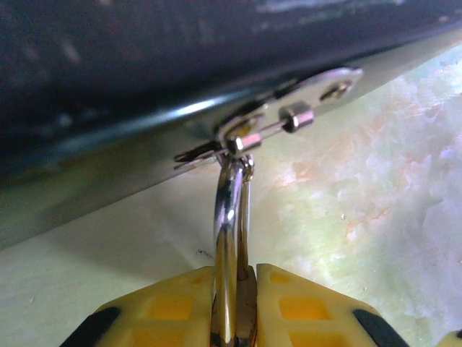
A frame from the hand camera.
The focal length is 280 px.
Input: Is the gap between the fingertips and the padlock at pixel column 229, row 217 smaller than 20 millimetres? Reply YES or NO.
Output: NO.
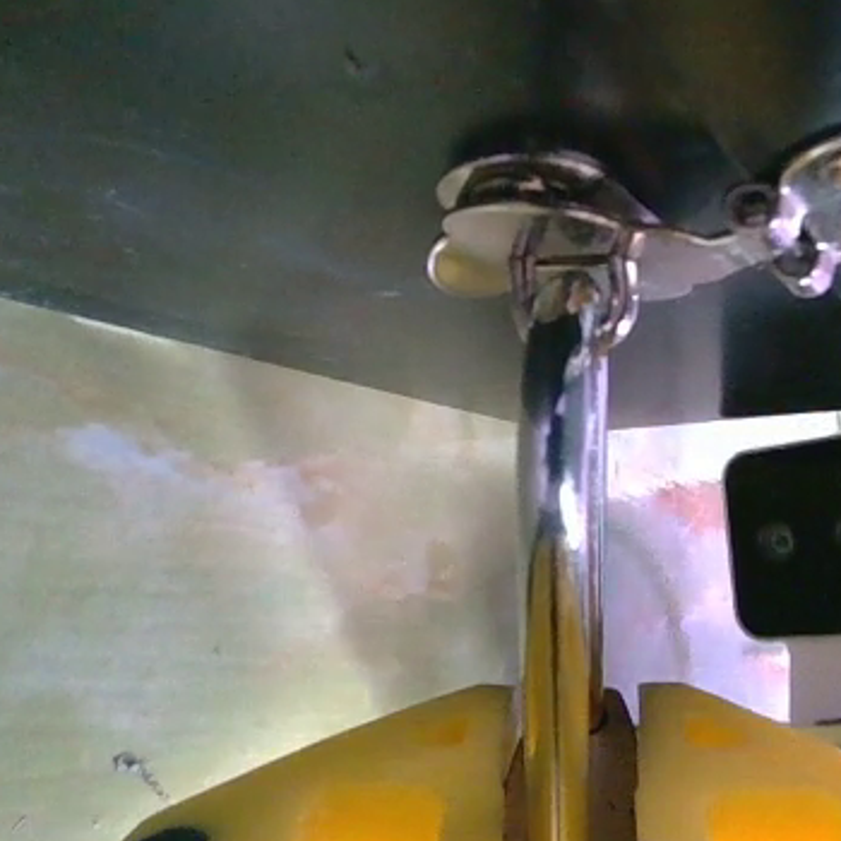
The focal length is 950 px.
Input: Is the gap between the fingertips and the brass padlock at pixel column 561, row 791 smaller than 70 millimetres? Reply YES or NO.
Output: YES.
